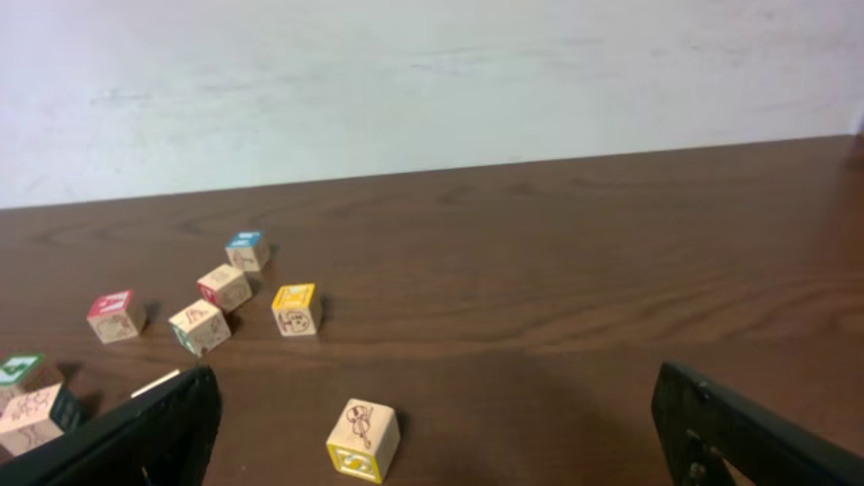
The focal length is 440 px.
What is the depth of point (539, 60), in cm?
52.9
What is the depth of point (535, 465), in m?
0.249
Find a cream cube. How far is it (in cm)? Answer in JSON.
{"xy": [299, 301], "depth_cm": 34.8}
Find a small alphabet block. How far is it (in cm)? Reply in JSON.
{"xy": [365, 436], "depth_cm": 24.2}
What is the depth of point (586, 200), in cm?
49.9
